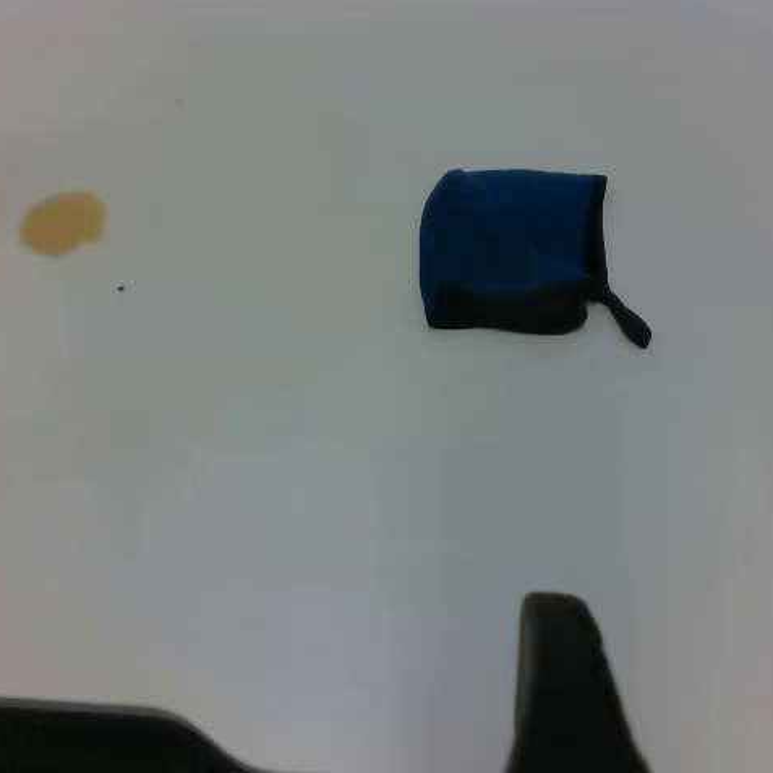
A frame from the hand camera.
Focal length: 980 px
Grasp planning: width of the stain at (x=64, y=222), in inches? 2 inches
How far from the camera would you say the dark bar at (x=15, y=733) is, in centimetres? 46 centimetres
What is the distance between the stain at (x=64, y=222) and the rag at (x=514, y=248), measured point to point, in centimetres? 28 centimetres
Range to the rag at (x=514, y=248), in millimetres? 609 millimetres
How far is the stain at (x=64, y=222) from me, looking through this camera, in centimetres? 63 centimetres
